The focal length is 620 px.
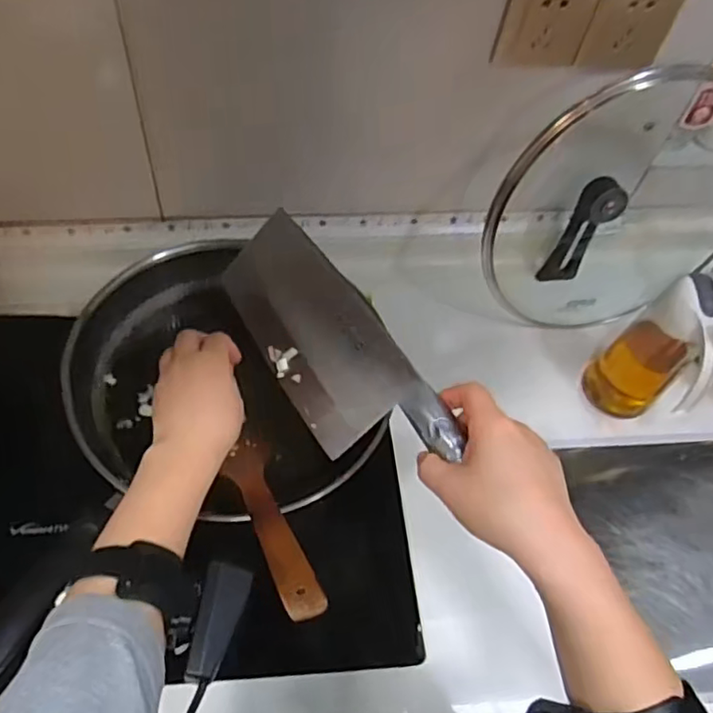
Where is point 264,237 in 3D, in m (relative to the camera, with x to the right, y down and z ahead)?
(-0.085, -0.103, 0.556)

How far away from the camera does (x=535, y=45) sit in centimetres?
64.9

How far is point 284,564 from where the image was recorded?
0.434m

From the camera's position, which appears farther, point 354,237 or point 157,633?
point 354,237

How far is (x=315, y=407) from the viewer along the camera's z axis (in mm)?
502

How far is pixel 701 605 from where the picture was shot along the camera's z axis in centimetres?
63.4

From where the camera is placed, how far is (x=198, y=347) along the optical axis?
1.606 ft

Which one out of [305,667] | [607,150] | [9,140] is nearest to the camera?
[305,667]

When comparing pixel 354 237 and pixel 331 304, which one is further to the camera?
pixel 354 237

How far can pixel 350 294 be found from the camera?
0.508m

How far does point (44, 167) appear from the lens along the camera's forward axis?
37.27 inches

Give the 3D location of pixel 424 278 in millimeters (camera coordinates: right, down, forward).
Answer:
(87, -102, 860)

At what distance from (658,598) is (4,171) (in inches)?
40.09

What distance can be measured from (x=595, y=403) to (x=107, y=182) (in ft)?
2.565

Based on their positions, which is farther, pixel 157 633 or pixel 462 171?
pixel 462 171

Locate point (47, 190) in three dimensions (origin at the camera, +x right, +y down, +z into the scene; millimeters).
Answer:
(-484, -255, 954)

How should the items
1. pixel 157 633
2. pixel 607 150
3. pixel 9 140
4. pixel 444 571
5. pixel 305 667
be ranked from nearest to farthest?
pixel 157 633
pixel 305 667
pixel 444 571
pixel 607 150
pixel 9 140

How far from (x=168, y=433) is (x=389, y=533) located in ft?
0.934

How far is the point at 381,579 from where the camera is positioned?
0.587 meters

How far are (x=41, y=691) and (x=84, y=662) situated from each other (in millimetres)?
22

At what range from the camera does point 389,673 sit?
1.896 feet

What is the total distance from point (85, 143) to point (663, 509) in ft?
3.074

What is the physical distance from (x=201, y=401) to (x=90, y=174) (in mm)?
681
